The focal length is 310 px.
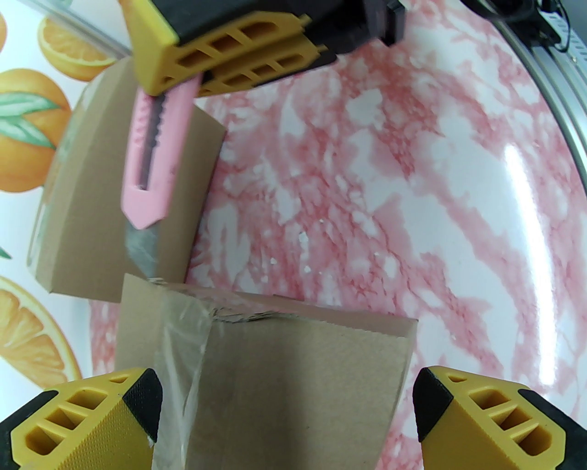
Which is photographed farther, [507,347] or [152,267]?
[507,347]

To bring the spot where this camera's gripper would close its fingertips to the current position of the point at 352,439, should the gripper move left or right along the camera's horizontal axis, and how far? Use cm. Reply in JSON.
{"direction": "right", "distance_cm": 2.7}

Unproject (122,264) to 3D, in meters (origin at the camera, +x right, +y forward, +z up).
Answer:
(-0.156, 0.264, -0.026)

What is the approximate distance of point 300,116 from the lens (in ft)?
1.06

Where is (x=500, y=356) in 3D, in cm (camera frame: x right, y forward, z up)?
(17.0, 18.4, -9.5)

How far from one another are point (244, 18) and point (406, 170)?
0.22 meters

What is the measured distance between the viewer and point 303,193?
0.30 meters

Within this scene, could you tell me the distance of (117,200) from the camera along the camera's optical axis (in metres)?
0.25

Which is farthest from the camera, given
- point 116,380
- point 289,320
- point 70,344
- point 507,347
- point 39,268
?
point 70,344

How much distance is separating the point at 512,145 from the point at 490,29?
0.17 meters

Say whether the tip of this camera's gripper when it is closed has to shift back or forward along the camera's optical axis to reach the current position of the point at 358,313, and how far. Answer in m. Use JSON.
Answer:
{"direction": "forward", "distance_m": 0.151}

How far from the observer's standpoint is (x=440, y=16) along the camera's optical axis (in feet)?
0.88

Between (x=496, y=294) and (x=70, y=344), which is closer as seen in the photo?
(x=496, y=294)

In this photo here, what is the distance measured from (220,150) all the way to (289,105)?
0.10m

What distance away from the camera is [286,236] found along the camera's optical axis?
29.8cm

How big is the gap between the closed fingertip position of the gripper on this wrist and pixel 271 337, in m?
0.01

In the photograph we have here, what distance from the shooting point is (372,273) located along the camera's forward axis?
252 mm

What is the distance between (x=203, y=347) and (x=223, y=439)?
0.126 ft

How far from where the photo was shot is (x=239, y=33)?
7.4 centimetres

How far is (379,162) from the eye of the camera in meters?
0.27

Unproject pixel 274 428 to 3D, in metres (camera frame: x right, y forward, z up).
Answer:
(-0.004, 0.092, -0.067)

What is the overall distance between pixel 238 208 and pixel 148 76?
246 millimetres

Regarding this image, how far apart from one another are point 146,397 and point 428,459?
0.308ft

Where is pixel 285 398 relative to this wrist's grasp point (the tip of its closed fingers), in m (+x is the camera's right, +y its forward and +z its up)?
(0.005, 0.002, -0.009)

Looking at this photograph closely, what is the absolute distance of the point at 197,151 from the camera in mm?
332

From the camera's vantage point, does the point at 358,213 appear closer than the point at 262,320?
No

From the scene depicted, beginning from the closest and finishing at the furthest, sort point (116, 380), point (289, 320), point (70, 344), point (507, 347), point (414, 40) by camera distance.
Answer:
point (116, 380) → point (289, 320) → point (507, 347) → point (414, 40) → point (70, 344)
